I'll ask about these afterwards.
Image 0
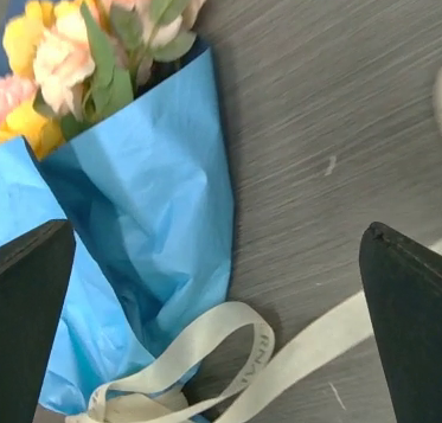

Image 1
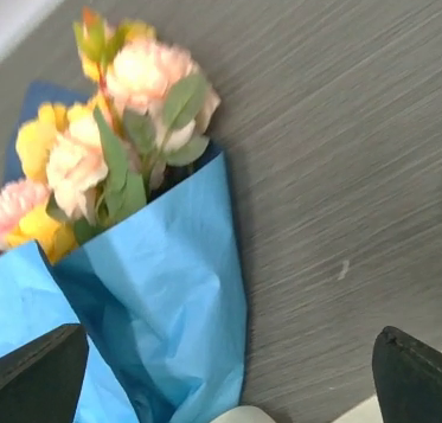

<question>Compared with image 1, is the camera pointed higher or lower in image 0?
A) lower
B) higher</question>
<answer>A</answer>
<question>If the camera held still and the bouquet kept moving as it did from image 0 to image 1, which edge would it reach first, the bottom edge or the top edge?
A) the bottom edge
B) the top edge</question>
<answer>A</answer>
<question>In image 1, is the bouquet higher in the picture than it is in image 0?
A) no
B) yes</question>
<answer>A</answer>
